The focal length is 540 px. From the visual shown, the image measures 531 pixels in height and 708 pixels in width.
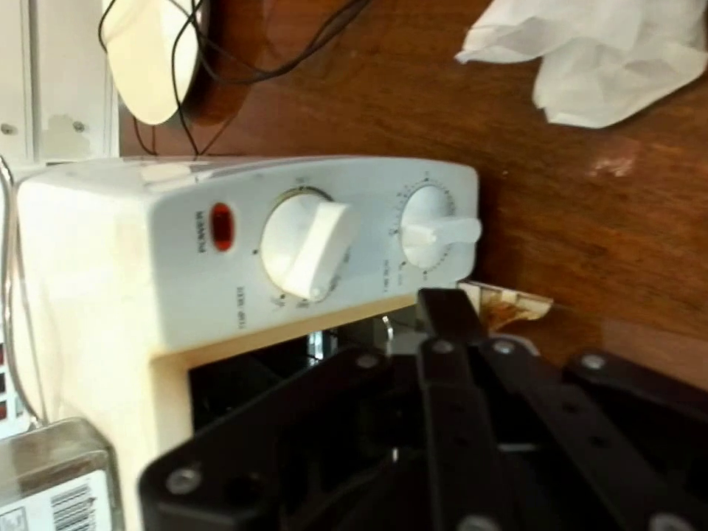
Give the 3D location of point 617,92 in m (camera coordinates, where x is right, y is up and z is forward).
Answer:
(0.114, 0.075, 0.237)

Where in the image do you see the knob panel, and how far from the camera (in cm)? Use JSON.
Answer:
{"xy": [374, 273], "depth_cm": 23.8}

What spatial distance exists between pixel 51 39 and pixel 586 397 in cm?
156.4

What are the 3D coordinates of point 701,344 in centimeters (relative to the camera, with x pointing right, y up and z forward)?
(15.1, -3.5, 24.0)

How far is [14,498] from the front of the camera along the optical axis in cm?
18.8

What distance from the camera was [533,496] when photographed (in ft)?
0.280

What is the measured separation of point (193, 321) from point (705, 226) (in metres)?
0.212

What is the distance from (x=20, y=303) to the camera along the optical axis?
298 millimetres

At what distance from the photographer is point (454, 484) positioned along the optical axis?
76 mm

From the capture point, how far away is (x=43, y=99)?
137.6 cm

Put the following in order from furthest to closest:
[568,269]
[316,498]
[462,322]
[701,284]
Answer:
[568,269]
[701,284]
[462,322]
[316,498]

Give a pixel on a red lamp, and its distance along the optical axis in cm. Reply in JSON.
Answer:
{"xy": [223, 228], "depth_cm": 18.3}

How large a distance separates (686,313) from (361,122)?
0.227m

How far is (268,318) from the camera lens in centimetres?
20.1

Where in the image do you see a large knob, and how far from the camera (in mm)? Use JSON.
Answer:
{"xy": [307, 243], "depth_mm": 195}

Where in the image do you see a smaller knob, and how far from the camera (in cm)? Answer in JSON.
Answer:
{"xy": [429, 228], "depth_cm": 23.7}

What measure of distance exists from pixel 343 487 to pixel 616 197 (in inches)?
8.11

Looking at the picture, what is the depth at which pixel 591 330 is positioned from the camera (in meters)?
0.274

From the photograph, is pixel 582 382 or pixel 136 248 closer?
pixel 582 382

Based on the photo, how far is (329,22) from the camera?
38.6 cm

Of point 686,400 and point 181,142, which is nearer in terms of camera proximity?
point 686,400
